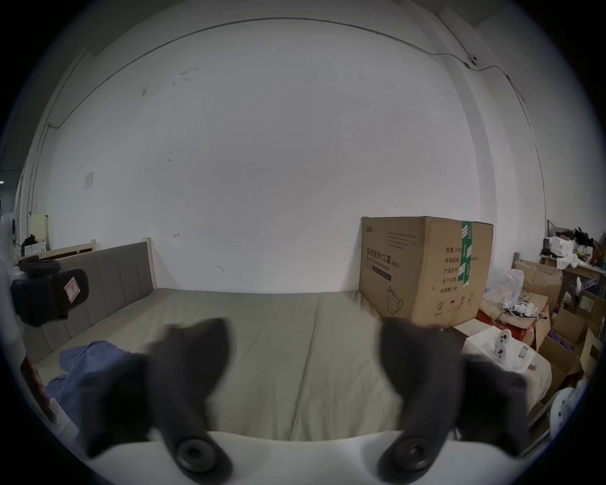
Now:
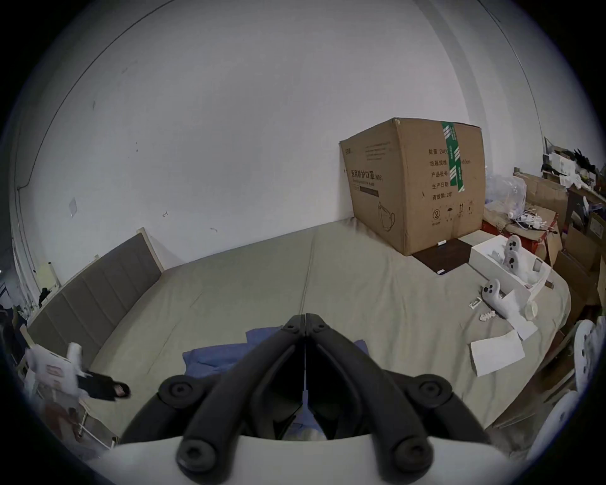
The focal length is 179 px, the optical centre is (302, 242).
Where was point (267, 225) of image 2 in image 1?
[274, 280]
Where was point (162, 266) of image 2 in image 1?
[156, 282]
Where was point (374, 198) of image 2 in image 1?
[385, 281]
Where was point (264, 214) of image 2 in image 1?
[274, 269]
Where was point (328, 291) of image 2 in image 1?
[330, 365]
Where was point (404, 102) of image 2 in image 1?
[427, 188]
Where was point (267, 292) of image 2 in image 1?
[268, 352]
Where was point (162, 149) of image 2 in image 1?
[193, 170]
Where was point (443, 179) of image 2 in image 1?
[452, 275]
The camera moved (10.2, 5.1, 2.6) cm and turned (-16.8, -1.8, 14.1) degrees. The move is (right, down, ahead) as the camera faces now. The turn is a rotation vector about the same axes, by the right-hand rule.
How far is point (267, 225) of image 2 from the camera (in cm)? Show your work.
Same point in image 1: (274, 280)
Lens distortion: small
Corrected for the turn = (274, 280) rotated by (16.8, 1.8, -14.1) degrees = (284, 232)
Shift in x = 284 - 267 = 17 px
Pixels from centre = 284 - 302 = -18 px
Depth = (focal length * move right - pixels from centre * move ahead) / shift = (179 * 10.2 - (-18) * 2.6) / 17 = (1825.8 - (-46.8)) / 17 = 1872.6 / 17 = 110.2 cm
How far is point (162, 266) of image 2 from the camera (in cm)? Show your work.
Same point in image 1: (156, 282)
Lens distortion: too large to triangulate
Depth: about 113.6 cm
